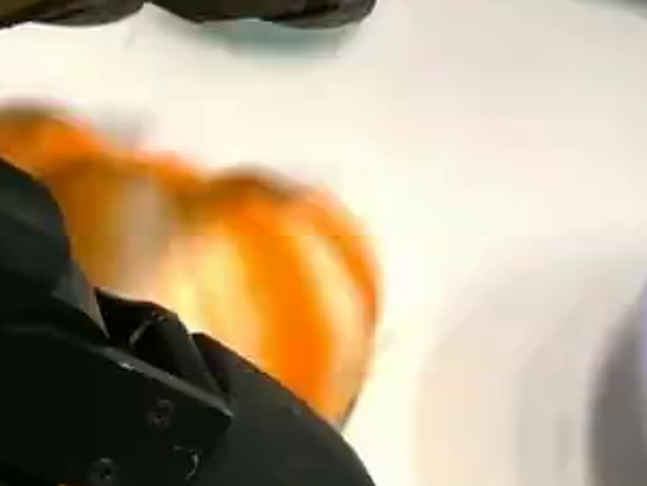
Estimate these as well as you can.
Relative to the camera, the spot at pixel (x=545, y=163) sits at a depth of 374 millimetres.
Comparing the spot at pixel (x=453, y=457) with the spot at pixel (x=470, y=161), the nearer to the camera is the spot at pixel (x=453, y=457).
The distance from the camera to the spot at pixel (x=498, y=236) is 322 millimetres.
